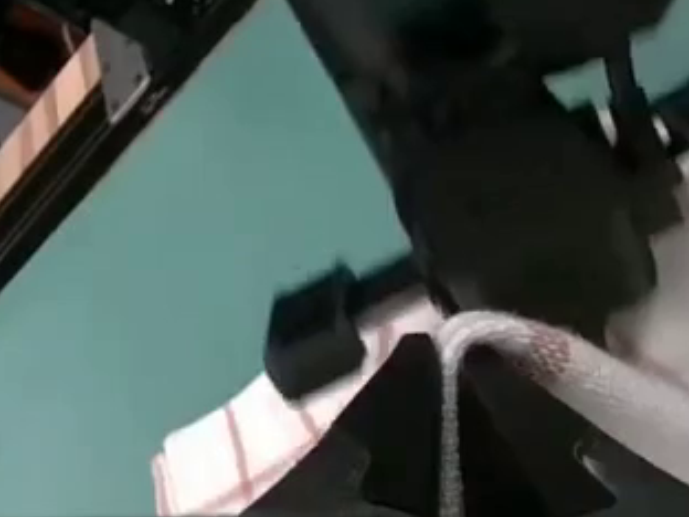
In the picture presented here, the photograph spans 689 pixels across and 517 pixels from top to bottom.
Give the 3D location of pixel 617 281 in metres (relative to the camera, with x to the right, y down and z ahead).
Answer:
(0.068, 0.006, 0.174)

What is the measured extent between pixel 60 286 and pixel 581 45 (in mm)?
557

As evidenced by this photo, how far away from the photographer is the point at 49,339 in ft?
1.95

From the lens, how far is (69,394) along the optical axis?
0.55 meters

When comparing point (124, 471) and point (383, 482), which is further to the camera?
point (124, 471)

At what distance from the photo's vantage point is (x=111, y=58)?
64.1 centimetres

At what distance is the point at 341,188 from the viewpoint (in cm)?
43.7

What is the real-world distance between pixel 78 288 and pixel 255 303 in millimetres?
212

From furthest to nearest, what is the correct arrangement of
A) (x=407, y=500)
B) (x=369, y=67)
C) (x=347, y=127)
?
1. (x=347, y=127)
2. (x=369, y=67)
3. (x=407, y=500)

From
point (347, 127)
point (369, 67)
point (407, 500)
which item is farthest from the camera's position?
point (347, 127)

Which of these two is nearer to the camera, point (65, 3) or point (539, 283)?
point (539, 283)

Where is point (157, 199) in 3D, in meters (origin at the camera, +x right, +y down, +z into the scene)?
(-0.144, -0.046, 0.562)

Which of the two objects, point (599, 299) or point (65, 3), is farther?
point (65, 3)

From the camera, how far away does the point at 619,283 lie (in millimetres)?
174

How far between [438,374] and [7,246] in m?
0.64

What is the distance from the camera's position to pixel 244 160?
1.667 ft

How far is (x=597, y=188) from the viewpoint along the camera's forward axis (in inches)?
7.11

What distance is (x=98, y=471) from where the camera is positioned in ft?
1.61

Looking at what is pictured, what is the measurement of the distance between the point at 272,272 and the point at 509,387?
14.61 inches

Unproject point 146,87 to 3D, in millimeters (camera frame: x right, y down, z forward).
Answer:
(-157, -137, 577)

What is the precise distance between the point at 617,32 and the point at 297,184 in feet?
1.13

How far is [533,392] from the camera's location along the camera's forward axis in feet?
0.28

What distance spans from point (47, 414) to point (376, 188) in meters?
0.32
